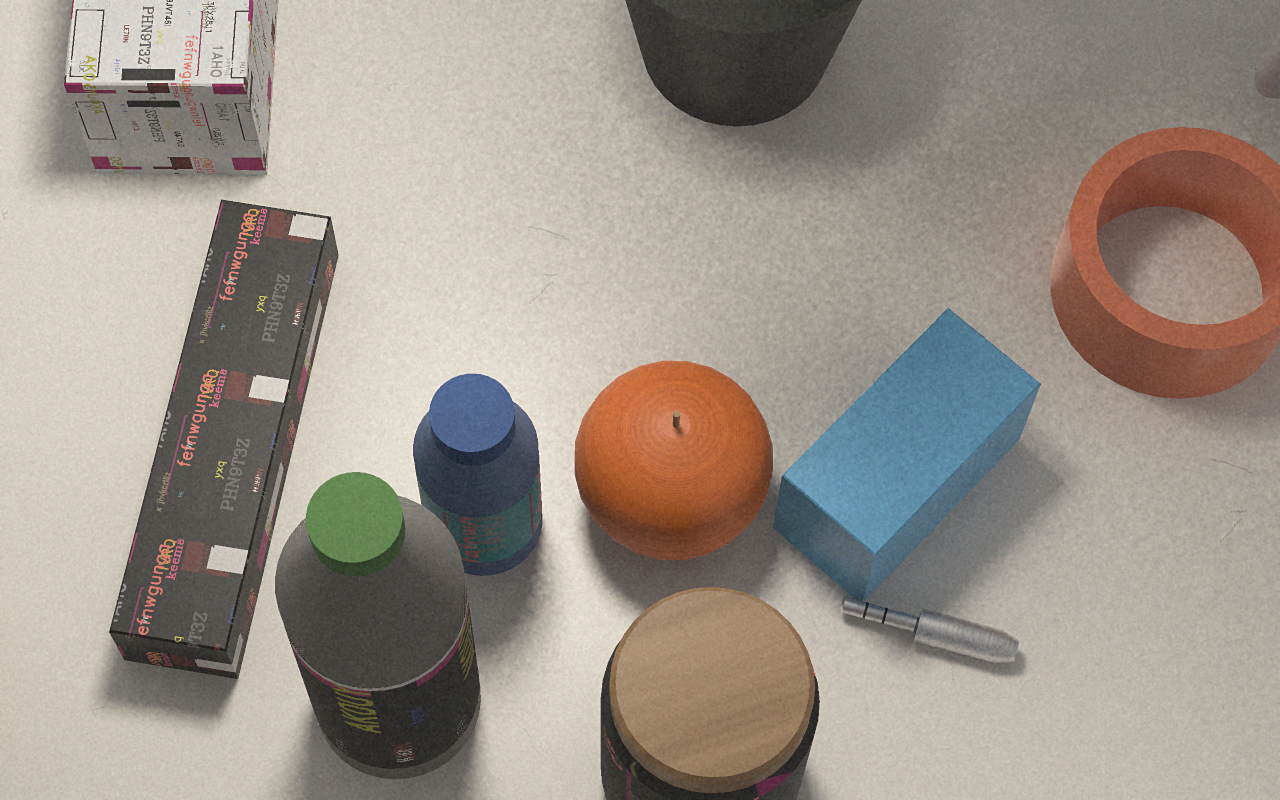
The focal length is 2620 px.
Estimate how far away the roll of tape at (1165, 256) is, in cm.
103.2
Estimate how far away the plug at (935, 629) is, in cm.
99.0
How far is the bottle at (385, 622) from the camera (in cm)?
85.9
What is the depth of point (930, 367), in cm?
98.7
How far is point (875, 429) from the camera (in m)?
0.98
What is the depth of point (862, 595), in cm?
99.9
